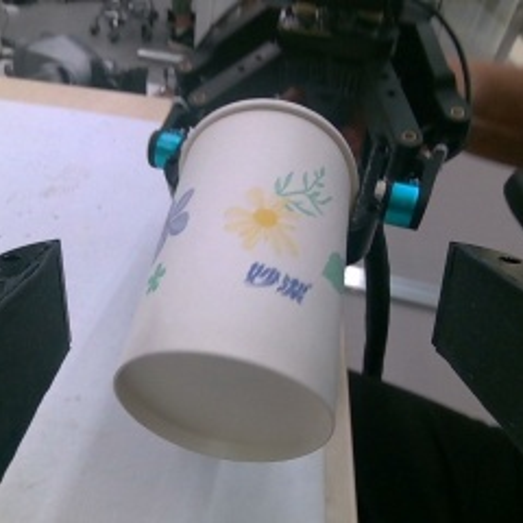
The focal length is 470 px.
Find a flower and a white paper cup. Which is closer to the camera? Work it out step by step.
Flower: at (264, 223), depth: about 11.0 cm
White paper cup: at (229, 371), depth: about 8.0 cm
Comparison: 8.0 < 11.0
Answer: white paper cup
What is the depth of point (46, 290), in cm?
9.2
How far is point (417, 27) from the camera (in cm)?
19.6
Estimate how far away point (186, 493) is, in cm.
19.9
